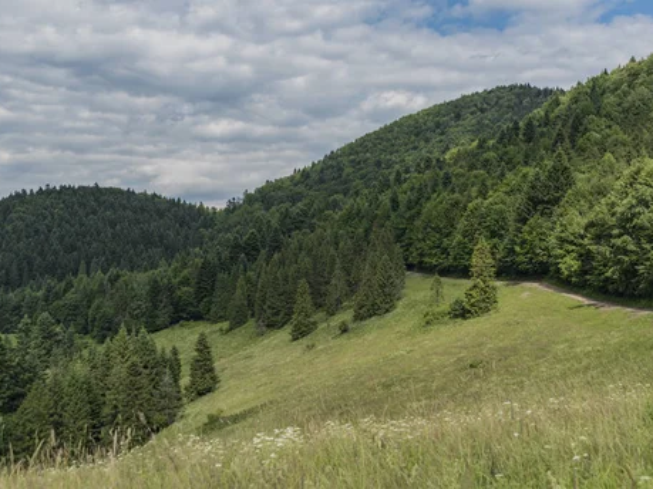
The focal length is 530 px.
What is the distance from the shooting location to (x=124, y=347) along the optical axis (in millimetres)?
72470

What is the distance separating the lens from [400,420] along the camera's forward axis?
8.01 meters

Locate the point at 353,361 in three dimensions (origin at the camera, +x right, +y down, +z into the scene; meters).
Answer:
(2.77, 11.88, 53.15)

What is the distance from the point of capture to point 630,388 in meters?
7.37

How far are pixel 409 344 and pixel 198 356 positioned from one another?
30131 millimetres

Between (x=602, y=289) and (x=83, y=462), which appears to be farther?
(x=602, y=289)

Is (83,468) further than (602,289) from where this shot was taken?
No

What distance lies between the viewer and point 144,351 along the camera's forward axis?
7121cm

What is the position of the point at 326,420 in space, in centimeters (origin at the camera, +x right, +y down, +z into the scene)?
(1, 278, 832)

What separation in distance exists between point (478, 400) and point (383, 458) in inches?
185

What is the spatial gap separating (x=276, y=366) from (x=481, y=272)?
28.7 meters

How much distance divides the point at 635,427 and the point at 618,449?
64cm

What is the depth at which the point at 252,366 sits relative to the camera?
76.7 metres

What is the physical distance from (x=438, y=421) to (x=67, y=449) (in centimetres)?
451

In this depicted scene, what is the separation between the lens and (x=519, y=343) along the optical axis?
147ft

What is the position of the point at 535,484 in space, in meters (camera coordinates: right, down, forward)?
(1.61, 1.84, 3.97)

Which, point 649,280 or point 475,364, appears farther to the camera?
point 649,280

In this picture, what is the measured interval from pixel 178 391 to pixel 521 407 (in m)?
66.7

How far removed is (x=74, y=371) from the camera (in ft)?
220

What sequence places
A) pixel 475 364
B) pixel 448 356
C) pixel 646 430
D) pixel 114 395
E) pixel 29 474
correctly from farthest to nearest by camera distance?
pixel 114 395, pixel 448 356, pixel 475 364, pixel 29 474, pixel 646 430

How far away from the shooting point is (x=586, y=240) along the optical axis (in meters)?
61.8

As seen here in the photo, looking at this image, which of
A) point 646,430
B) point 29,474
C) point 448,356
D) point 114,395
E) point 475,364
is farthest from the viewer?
point 114,395

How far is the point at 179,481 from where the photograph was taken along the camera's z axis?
5.26m
